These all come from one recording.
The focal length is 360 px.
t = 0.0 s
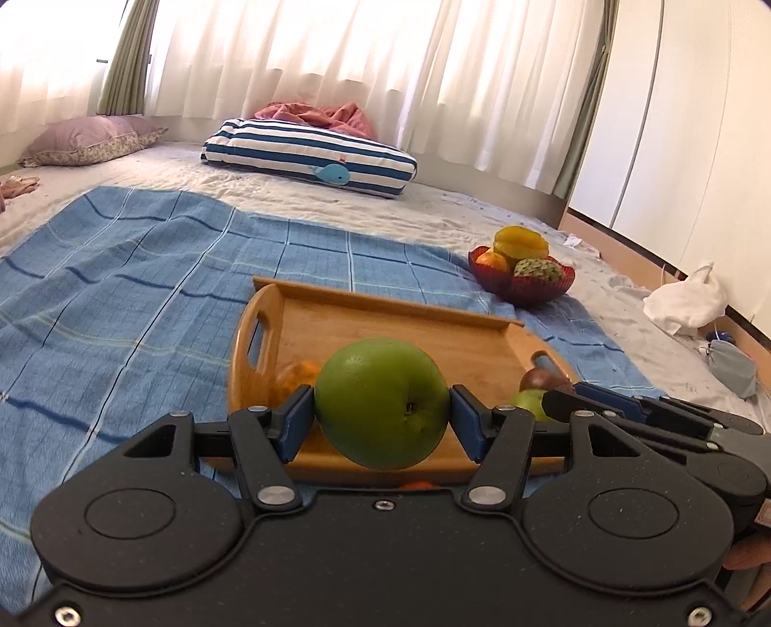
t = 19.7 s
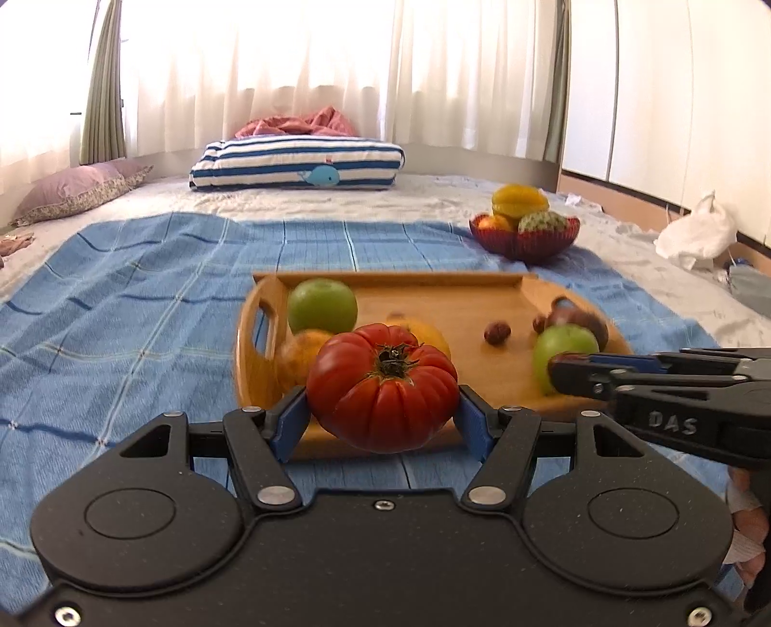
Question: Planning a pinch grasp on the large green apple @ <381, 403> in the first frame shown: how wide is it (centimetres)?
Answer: 5cm

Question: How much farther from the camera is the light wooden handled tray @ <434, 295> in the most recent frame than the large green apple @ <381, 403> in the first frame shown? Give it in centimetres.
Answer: 30cm

